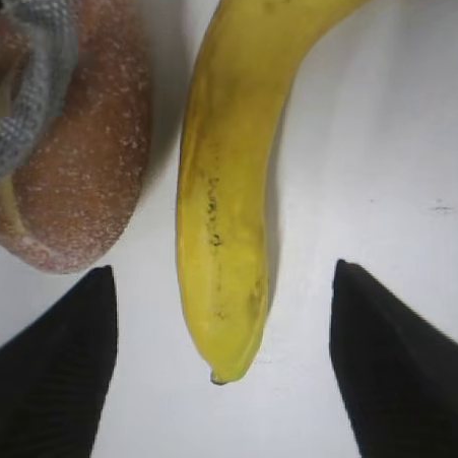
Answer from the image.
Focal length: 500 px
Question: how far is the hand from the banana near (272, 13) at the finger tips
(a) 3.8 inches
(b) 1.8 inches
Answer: a

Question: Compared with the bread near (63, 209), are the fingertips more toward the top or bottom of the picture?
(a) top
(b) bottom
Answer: b

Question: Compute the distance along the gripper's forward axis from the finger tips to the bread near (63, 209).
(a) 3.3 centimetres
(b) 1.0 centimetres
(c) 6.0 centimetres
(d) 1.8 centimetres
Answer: c

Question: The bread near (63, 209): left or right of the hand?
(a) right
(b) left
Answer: b

